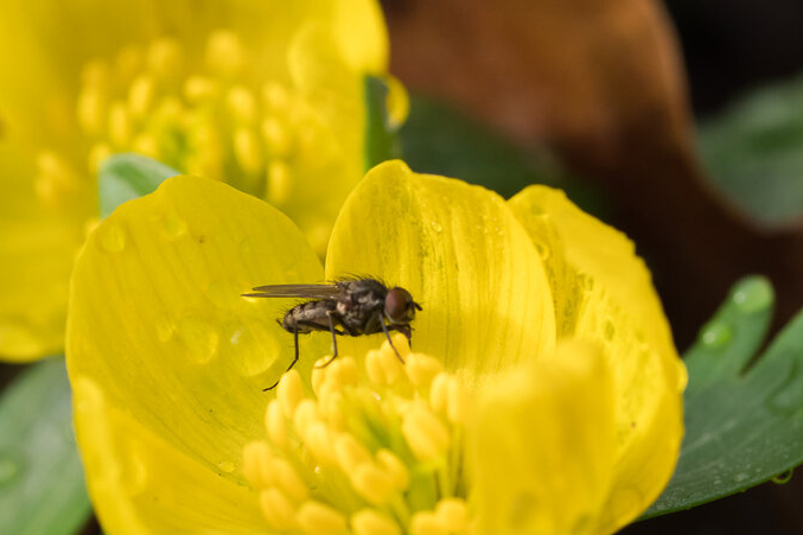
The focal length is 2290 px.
[INFO] the fly @ (344,310) distance from lens: 9.4 centimetres.
[INFO] 3D distance between the fly @ (344,310) and the yellow flower @ (367,431): 0.5 centimetres.
